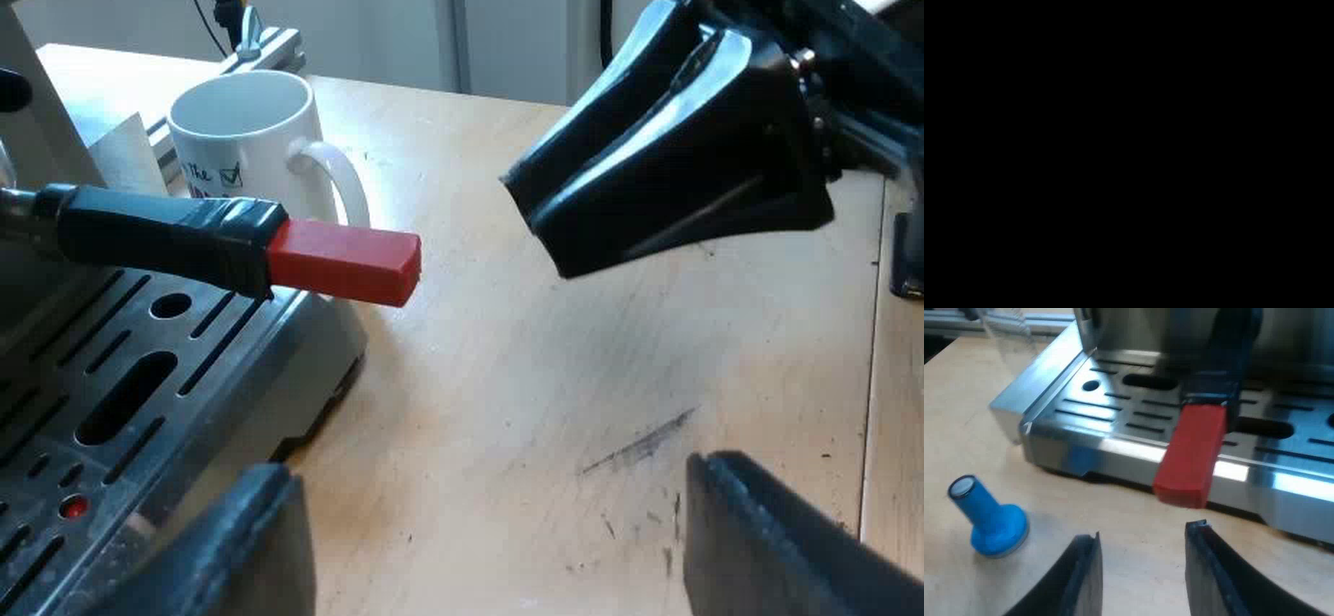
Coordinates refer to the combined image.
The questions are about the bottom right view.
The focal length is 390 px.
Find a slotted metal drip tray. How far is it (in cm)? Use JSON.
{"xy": [1116, 417], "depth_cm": 34.0}
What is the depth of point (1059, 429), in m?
0.349
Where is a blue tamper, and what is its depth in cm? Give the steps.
Position in the image: (988, 519)
Edges: (973, 476), (1010, 552)
Size in the image = √((1010 − 973)² + (552 − 476)²) = 85 px
Actual size ≈ 7.3 cm
Distance from the camera = focal length × actual size / size in the image = 390 × 7.3 / 85 = 33.5 cm
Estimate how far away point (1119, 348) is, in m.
0.407
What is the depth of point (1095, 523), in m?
0.341
